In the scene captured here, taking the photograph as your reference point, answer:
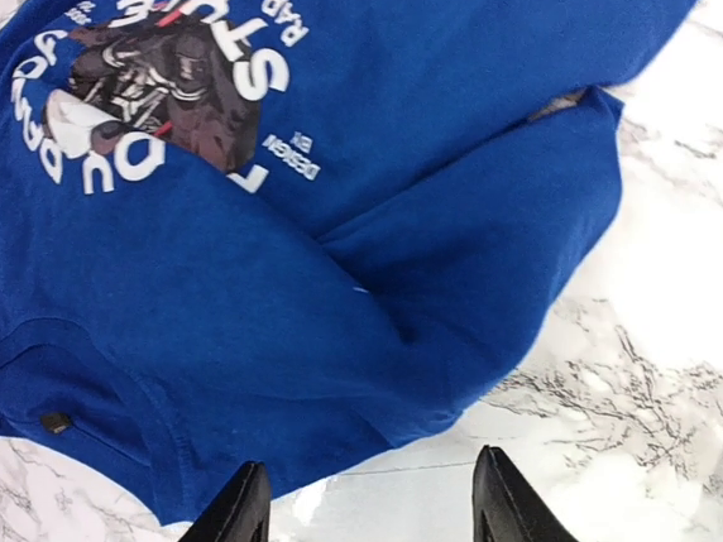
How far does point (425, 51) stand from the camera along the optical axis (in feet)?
0.670

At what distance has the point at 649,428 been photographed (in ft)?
0.571

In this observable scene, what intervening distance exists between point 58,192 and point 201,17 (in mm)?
134

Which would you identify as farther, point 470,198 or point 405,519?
point 405,519

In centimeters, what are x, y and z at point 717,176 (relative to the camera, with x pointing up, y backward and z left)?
(5.1, -18.3, -19.9)

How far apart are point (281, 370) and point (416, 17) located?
0.627ft

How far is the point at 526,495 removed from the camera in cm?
7.2

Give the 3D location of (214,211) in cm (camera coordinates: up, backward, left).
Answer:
(2.4, -17.1, 6.0)

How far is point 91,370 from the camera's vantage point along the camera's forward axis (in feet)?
0.632

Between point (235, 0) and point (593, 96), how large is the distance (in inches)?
8.20

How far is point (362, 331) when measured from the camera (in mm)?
138

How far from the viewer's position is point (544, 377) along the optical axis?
183 mm

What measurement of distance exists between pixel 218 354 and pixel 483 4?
0.728 feet

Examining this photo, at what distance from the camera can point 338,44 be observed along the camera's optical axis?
0.209m

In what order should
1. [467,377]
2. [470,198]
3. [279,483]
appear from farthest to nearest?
[279,483]
[470,198]
[467,377]

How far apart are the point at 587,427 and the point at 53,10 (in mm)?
437

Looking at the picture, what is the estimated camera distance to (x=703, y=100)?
0.188 meters

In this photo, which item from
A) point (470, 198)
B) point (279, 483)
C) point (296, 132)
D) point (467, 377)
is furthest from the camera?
point (296, 132)

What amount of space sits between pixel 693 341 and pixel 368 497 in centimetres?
18.0

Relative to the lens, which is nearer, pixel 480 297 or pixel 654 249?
pixel 480 297

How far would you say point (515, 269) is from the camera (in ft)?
0.476

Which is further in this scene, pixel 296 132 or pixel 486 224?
pixel 296 132

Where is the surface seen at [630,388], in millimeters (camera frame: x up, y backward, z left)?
(-57, -178, -129)
